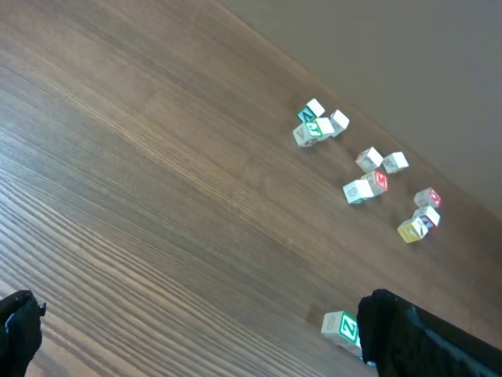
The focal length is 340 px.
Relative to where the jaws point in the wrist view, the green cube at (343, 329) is 10.2 inches down.
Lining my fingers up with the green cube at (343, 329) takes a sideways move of 6.6 inches to the right.
